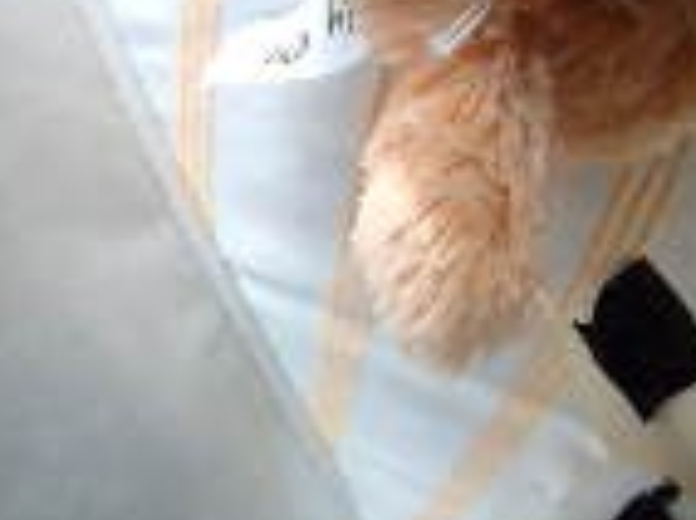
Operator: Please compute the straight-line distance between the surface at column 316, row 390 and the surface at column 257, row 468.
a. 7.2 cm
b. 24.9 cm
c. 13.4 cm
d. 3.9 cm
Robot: d
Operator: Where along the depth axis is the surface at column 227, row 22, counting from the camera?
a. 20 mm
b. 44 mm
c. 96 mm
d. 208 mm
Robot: c
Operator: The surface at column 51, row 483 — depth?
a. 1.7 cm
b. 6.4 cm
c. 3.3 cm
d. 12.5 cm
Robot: b
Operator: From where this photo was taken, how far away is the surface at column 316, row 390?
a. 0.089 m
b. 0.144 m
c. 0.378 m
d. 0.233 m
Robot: b
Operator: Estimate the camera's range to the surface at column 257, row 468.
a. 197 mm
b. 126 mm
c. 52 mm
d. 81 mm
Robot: b
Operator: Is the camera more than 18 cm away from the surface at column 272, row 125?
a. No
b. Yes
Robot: a
